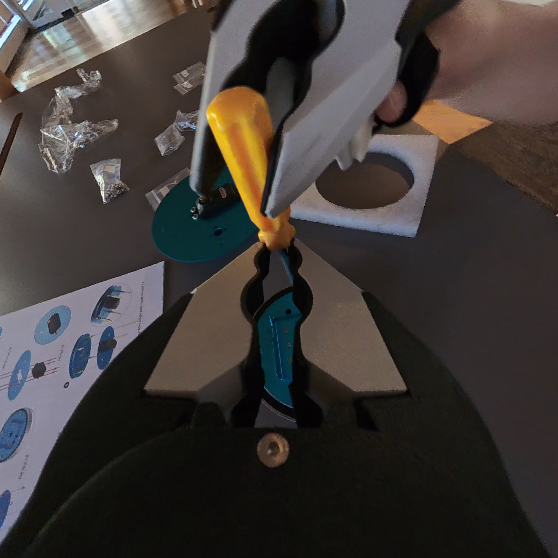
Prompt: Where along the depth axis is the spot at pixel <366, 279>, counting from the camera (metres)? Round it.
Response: 0.21

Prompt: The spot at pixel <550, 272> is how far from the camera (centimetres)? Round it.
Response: 18

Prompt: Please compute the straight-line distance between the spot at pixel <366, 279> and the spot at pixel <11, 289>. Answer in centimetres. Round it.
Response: 40

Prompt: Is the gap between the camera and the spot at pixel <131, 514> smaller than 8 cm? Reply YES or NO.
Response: YES

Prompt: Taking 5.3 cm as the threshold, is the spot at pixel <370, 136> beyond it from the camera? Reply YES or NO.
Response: YES

